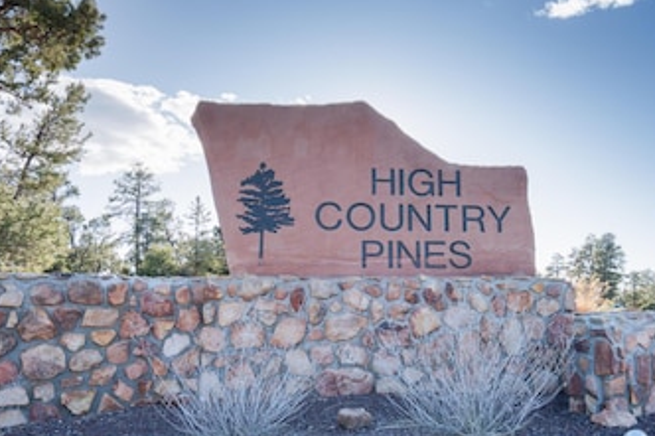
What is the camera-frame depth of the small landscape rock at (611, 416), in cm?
447.3
